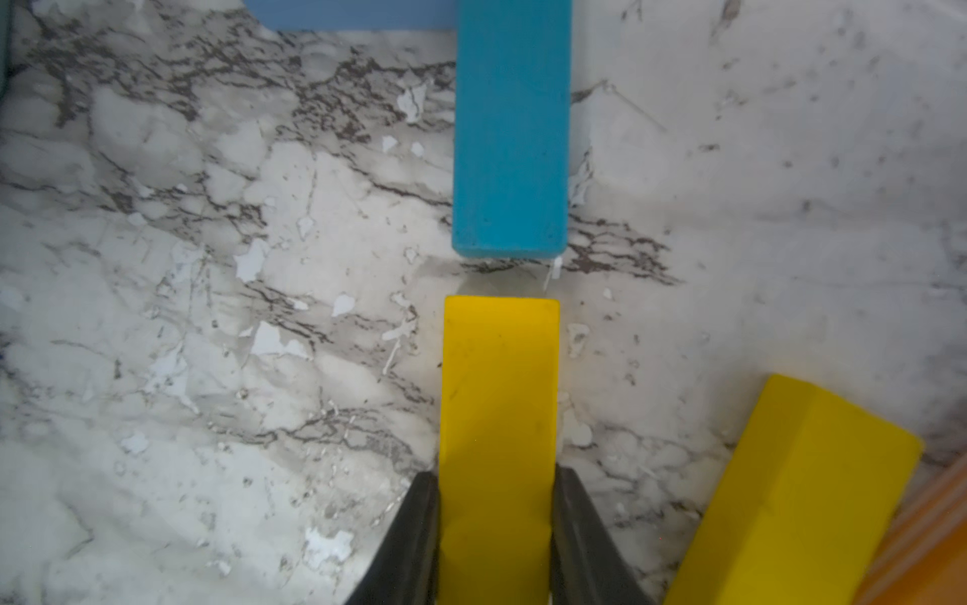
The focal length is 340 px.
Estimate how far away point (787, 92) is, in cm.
9.7
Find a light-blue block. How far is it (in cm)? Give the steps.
Pixel: (511, 34)
Edge pixels: (456, 127), (568, 129)
Apparent size = √((568 - 456)² + (129 - 127)²) = 112 px
Real size ≈ 2.8 cm
Depth = focal length · real size / apparent size = 340 · 2.8 / 112 = 8.5 cm
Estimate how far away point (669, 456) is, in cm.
9.9
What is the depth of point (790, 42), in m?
0.10
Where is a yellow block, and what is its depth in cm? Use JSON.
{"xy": [824, 463], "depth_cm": 8.4}
